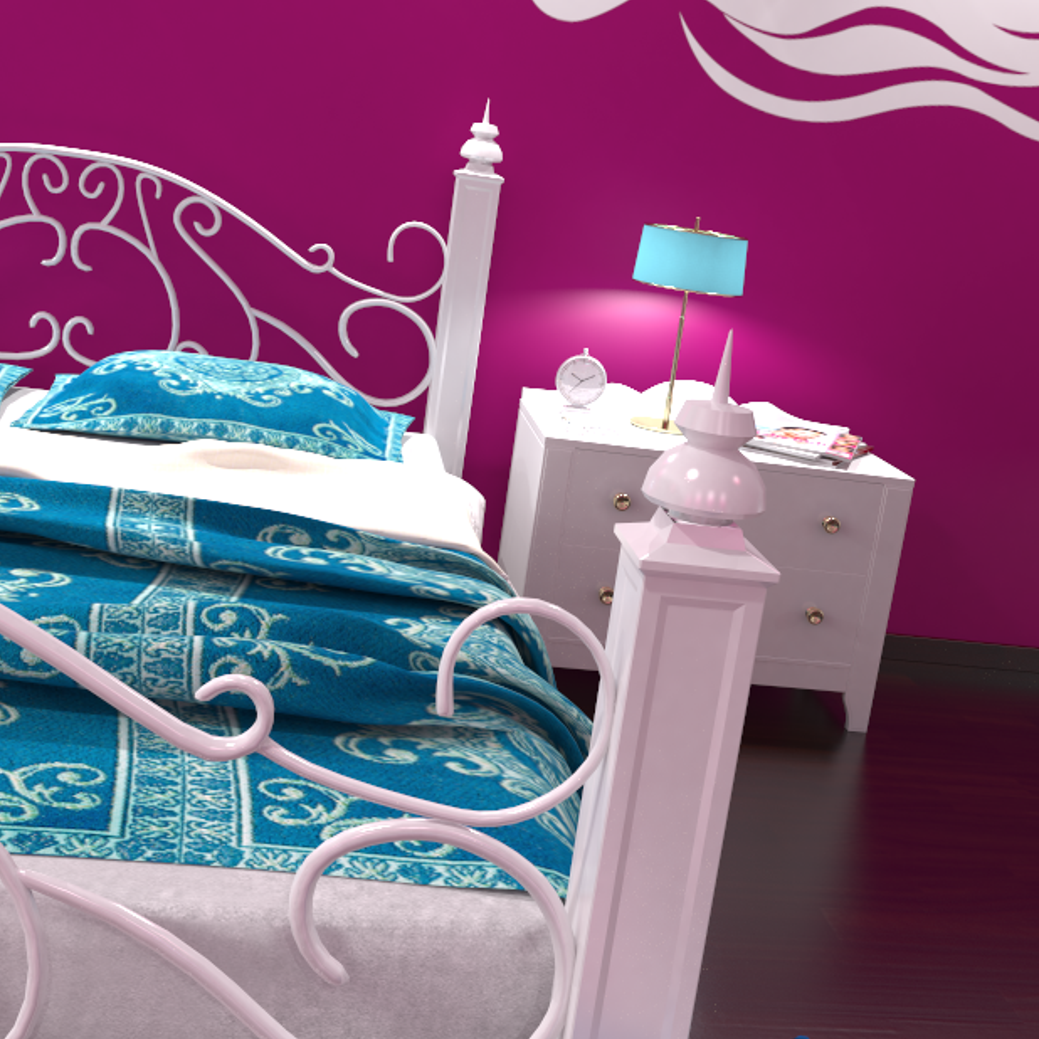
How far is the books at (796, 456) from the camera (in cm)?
309.0
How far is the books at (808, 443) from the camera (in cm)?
308.7
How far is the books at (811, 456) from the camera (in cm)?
309.6
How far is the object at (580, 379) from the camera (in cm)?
308.6
